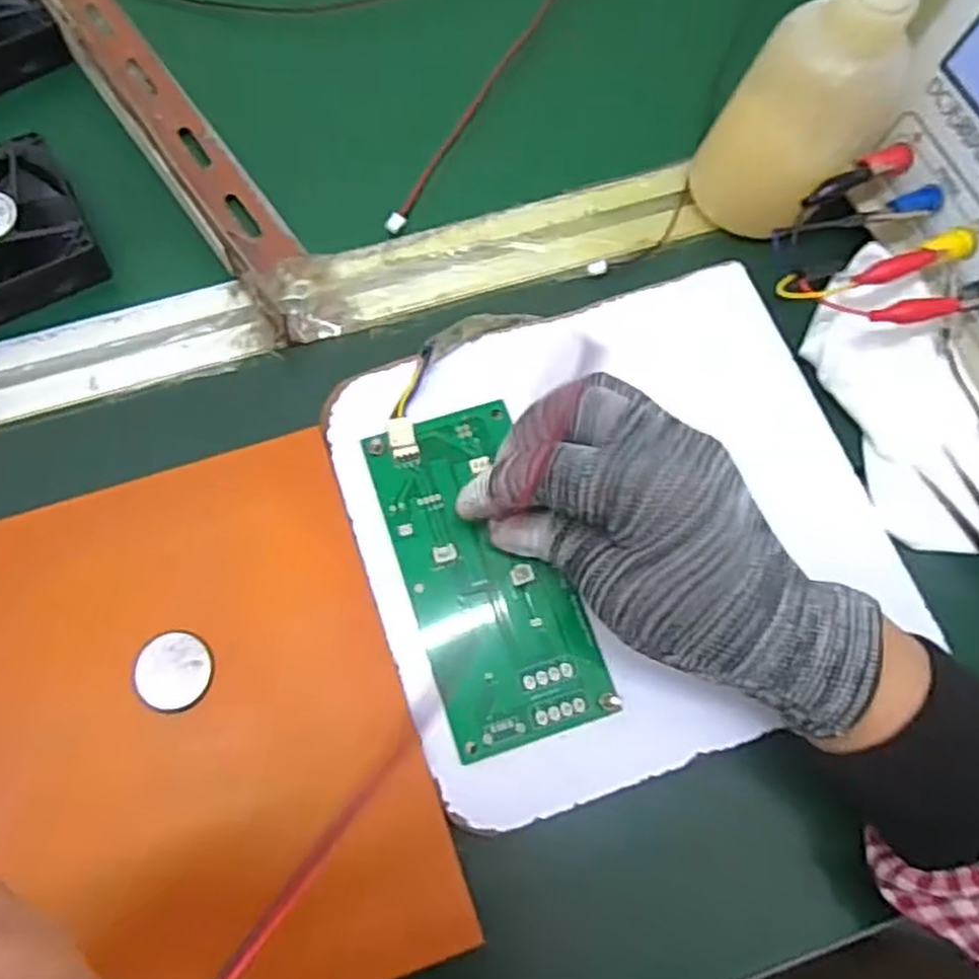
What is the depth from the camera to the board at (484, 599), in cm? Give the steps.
Edge pixels: (436, 417), (542, 739)
True size parallel to the image plane ≈ 13.6 cm
Size in the image = √((542 - 436)² + (739 - 417)²) = 339 px
Focal length ≈ 750 px
Distance = focal length × true size / size in the image = 750 × 13.6 / 339 = 30.1 cm
